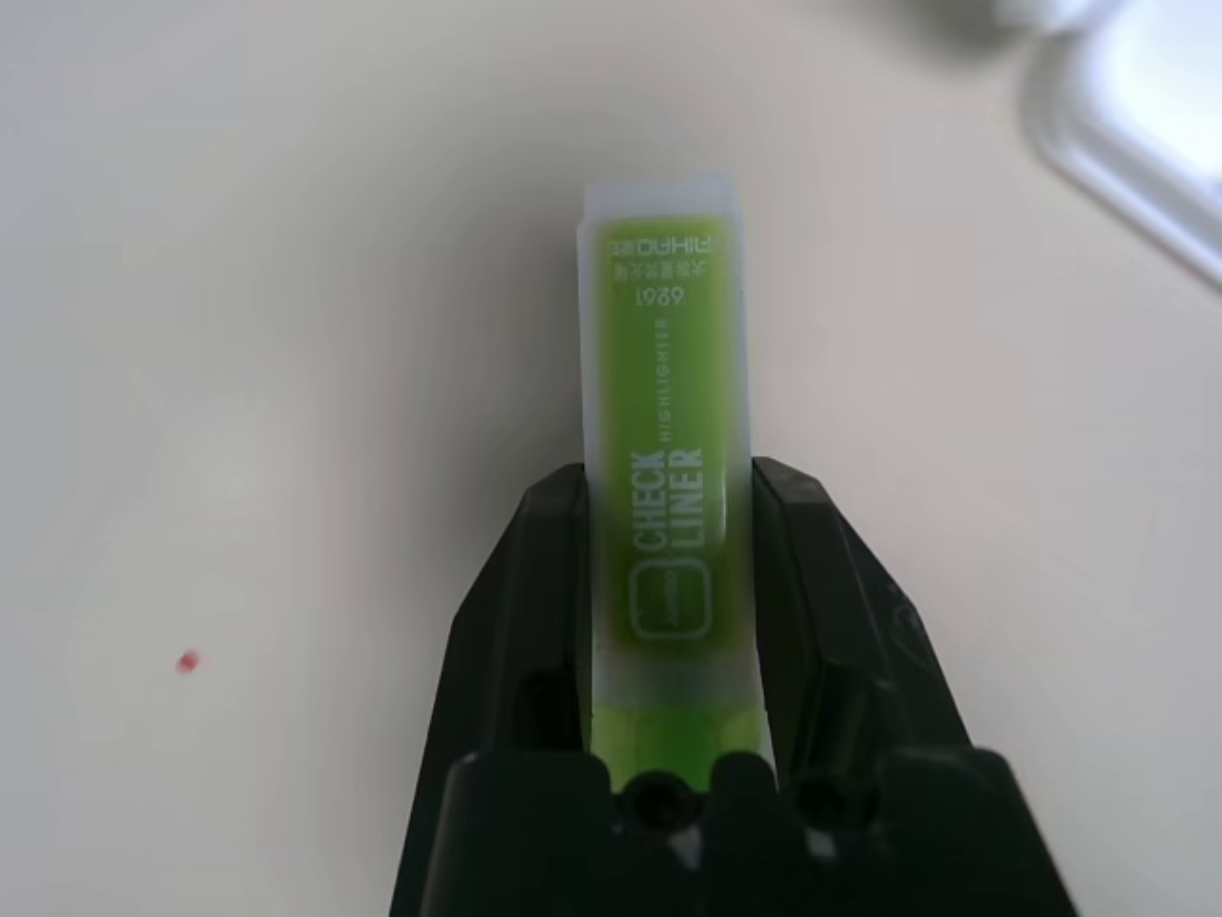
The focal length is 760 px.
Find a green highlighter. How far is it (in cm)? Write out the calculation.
Location: (659, 247)
Opposite edges: (590, 487), (748, 483)
Size in the image = √((748 − 590)² + (487 − 483)²) = 158 px
True size ≈ 2.3 cm
Distance from the camera = focal length × true size / size in the image = 760 × 2.3 / 158 = 11.1 cm
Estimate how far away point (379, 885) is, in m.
0.161
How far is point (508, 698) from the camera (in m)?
0.075
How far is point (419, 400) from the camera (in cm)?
15.6
